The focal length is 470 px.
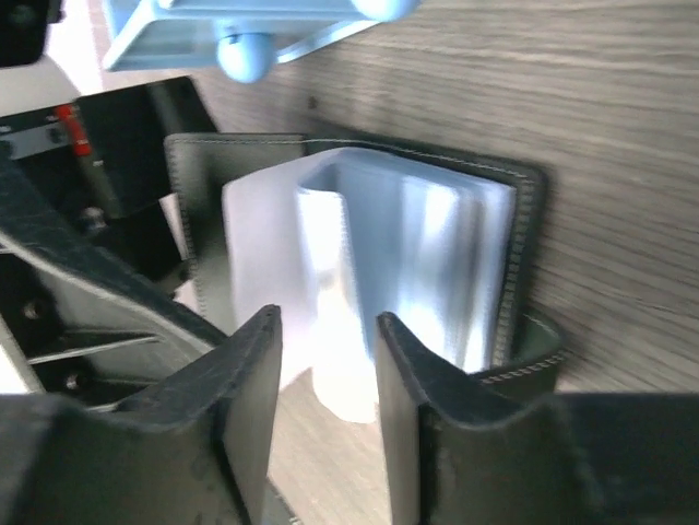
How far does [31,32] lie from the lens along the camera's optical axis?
17.4 cm

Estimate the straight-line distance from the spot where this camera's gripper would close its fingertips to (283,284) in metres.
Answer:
0.02

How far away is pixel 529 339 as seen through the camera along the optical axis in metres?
0.14

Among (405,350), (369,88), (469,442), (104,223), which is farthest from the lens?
(104,223)

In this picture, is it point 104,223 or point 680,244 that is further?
point 104,223

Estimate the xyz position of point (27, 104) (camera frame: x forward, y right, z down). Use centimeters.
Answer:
(18.0, -12.6, -6.2)

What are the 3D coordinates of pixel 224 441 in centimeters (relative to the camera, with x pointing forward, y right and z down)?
(7.3, -2.0, 2.8)

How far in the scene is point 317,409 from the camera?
277 mm

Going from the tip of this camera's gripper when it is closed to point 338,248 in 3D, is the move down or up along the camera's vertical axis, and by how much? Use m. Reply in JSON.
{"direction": "up", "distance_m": 0.022}

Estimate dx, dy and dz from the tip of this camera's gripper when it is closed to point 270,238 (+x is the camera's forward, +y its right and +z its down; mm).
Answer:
(10, -20, -25)

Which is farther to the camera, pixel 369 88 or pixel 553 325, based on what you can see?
pixel 369 88

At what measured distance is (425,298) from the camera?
0.15 m

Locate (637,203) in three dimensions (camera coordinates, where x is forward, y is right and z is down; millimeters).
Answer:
(111, 67, -14)

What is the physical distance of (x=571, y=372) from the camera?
0.448 feet

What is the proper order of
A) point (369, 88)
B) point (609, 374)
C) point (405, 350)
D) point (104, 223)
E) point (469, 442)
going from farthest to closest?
point (104, 223) > point (369, 88) > point (609, 374) > point (405, 350) > point (469, 442)

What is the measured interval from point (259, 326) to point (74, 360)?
0.09 meters

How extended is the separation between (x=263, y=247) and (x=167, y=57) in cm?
7.8

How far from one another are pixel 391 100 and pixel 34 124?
5.25 inches

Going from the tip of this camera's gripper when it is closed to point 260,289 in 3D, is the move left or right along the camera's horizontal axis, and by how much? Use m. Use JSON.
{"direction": "left", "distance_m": 0.023}

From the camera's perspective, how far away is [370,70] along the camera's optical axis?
170 millimetres

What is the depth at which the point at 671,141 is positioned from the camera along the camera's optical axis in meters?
0.10

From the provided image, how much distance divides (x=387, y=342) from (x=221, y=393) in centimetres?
4.8

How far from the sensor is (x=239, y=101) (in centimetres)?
25.7

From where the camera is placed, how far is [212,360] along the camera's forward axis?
9.7cm

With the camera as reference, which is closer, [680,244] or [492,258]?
[680,244]

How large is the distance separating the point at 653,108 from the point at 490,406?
0.08 m

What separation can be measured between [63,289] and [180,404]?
10.9cm
